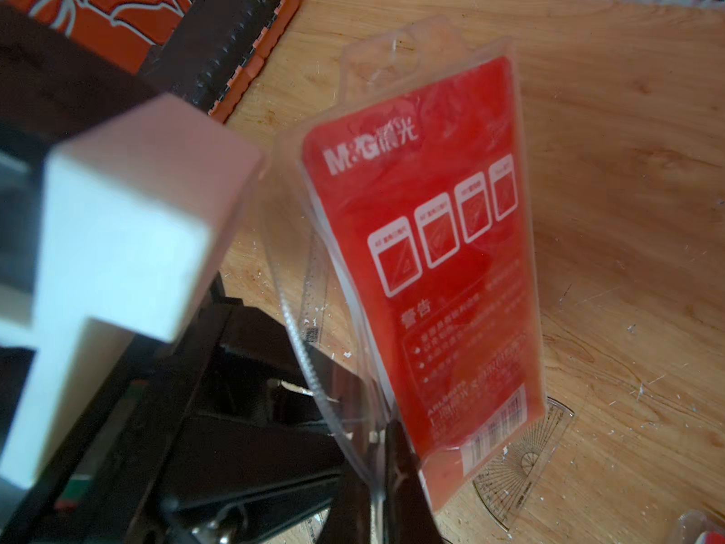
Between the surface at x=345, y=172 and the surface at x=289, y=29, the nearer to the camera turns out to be the surface at x=345, y=172.
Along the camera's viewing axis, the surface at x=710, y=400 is 20.7 cm out.
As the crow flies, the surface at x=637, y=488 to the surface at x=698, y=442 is 5.2 cm.
